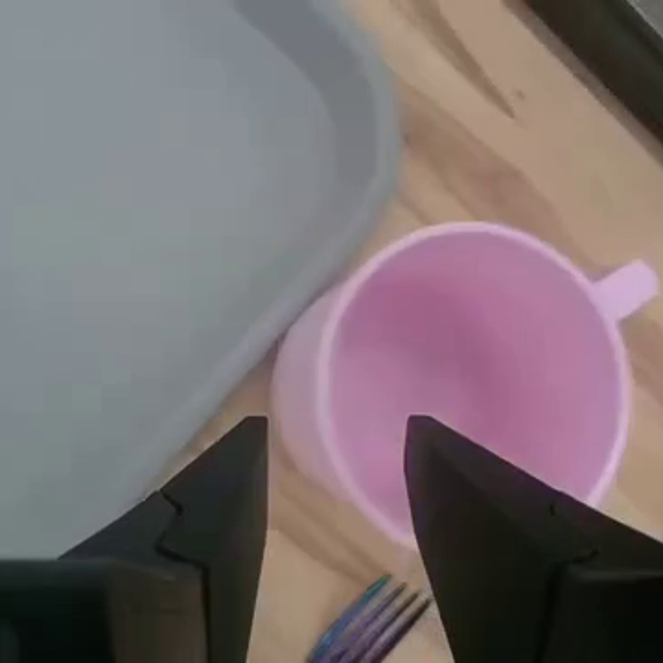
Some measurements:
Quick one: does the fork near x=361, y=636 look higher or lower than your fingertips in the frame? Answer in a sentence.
The fork near x=361, y=636 is lower in the frame.
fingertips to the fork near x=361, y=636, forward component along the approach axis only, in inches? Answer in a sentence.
Measured along the approach axis, the fingertips are short of the fork near x=361, y=636 by 3.0 inches.
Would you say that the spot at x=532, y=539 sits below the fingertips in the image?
Yes.
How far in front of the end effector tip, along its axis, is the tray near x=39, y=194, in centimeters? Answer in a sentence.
The approach depth from the fingertips to the tray near x=39, y=194 is about 13.1 centimeters.
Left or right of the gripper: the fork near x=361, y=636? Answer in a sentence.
The lateral correction needed for the fork near x=361, y=636 is to the right.
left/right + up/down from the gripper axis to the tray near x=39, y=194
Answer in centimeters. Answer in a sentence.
To line the gripper up with the tray near x=39, y=194 in its own frame, it should move 10.1 centimeters left and 2.7 centimeters up.
